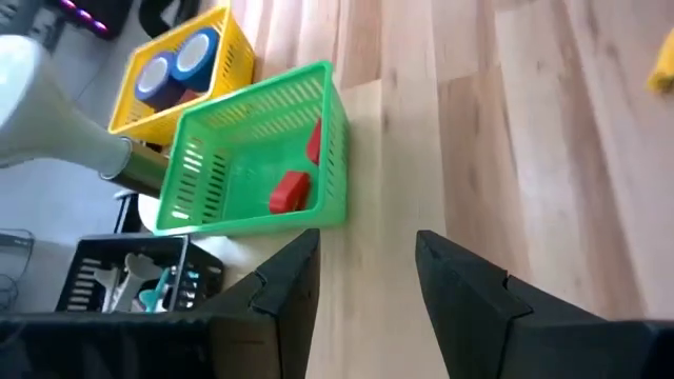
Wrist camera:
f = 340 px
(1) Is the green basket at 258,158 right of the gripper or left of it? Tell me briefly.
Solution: Left, I think.
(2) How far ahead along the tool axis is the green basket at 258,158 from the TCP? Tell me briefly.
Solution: The green basket at 258,158 is 0.218 m ahead.
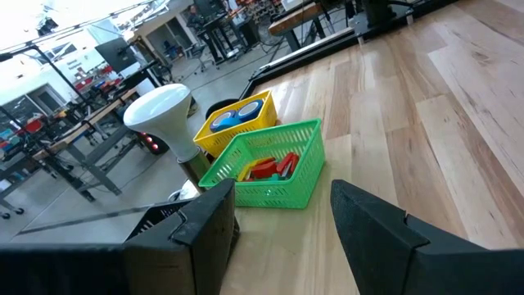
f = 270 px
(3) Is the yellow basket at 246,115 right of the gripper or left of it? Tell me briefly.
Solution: Left, I think.
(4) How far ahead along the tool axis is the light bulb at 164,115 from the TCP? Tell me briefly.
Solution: The light bulb at 164,115 is 0.221 m ahead.
